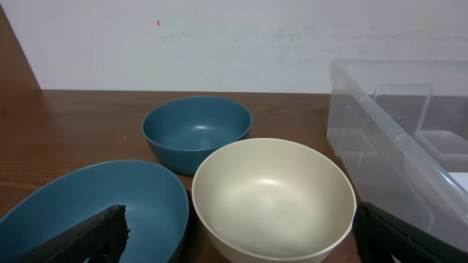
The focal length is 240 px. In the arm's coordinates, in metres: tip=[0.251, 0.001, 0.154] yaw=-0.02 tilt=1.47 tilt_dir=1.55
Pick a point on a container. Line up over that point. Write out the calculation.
Container: pixel (397, 131)
Going straight down, the gripper lands: below the picture
Error right in the picture ≈ 0.146 m
Error up in the picture ≈ 0.117 m
Picture right, in the arm's axes = (cos(yaw), sin(yaw)) = (cos(-0.02), sin(-0.02)) = (1.000, -0.020)
Picture up, in the arm's axes = (-sin(yaw), cos(yaw)) = (0.020, 1.000)
Move = error right × picture right + error up × picture up = 0.146 × (1.000, -0.020) + 0.117 × (0.020, 1.000) = (0.148, 0.114) m
Target = tip + move = (0.251, 0.001) + (0.148, 0.114) = (0.399, 0.115) m
Distance to move = √(0.148² + 0.114²) = 0.187 m
Lined up to begin with (within 0.02 m)? 0.187 ≥ 0.02, so no
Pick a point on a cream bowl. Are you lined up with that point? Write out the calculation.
Cream bowl: pixel (273, 197)
Going straight down, the gripper lands: below the picture
Error right in the picture ≈ 0.055 m
Error up in the picture ≈ 0.160 m
Picture right, in the arm's axes = (cos(yaw), sin(yaw)) = (cos(-0.02), sin(-0.02)) = (1.000, -0.020)
Picture up, in the arm's axes = (-sin(yaw), cos(yaw)) = (0.020, 1.000)
Move = error right × picture right + error up × picture up = 0.055 × (1.000, -0.020) + 0.160 × (0.020, 1.000) = (0.058, 0.159) m
Target = tip + move = (0.251, 0.001) + (0.058, 0.159) = (0.309, 0.160) m
Distance to move = √(0.058² + 0.159²) = 0.169 m
Lined up (within 0.02 m)? 0.169 ≥ 0.02, so no
